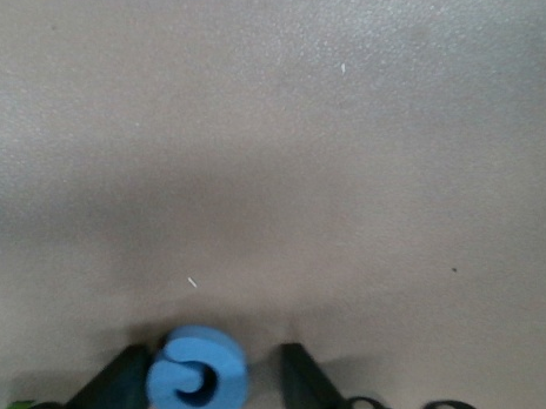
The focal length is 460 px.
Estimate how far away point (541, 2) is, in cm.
12.9
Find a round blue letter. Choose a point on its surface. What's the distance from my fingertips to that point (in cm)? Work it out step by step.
Where the fingertips would meet: pixel (215, 361), depth ≈ 16.4 cm
Round blue letter: pixel (198, 376), depth ≈ 14.3 cm
Ahead = object depth - fingertip depth = 14.3 - 16.4 = -2.1 cm
Right of the fingertips ≈ -0.4 cm
Down from the fingertips ≈ -0.3 cm
Total distance = sqrt(ahead^2 + right^2 + down^2) = sqrt((-2.1)^2 + (-0.4)^2 + (-0.3)^2) = 2.2 cm
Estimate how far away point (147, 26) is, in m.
0.131
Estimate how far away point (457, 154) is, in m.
0.136
